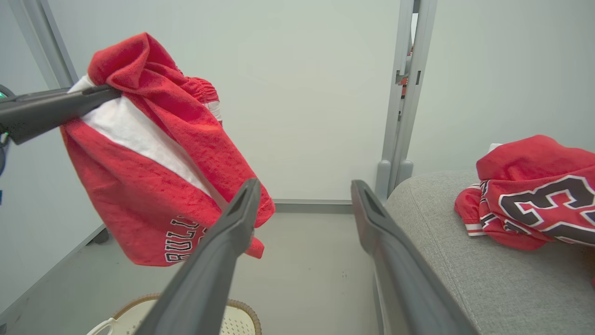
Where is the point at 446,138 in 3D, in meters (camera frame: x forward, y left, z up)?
(0.641, -0.425, 0.081)

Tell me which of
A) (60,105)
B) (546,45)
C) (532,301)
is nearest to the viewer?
(60,105)

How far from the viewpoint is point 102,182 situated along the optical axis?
0.16 m

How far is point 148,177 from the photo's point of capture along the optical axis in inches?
6.27

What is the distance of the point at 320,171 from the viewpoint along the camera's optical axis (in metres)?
0.74

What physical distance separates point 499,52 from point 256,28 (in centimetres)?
59.5

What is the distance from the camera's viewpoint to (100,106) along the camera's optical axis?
160 mm

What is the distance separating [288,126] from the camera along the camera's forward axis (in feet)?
2.21

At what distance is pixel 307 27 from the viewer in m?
0.55

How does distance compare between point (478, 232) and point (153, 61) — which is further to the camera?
point (478, 232)

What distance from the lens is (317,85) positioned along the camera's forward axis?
0.61m

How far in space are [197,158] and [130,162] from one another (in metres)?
0.04

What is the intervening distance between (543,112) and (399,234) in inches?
31.97

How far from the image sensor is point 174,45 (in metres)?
0.59

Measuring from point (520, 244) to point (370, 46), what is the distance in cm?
50.2

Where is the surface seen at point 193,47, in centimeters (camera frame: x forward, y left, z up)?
(59.4, 27.5, 31.6)

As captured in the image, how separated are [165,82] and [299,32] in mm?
482

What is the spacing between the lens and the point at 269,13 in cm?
54.3

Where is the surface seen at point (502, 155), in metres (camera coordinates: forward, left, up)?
(0.245, -0.227, 0.013)

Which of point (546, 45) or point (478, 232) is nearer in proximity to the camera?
point (478, 232)

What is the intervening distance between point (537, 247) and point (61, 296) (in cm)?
101.7

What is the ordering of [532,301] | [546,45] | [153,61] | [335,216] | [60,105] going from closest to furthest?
[60,105] < [153,61] < [532,301] < [546,45] < [335,216]

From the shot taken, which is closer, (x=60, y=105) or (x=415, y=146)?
(x=60, y=105)
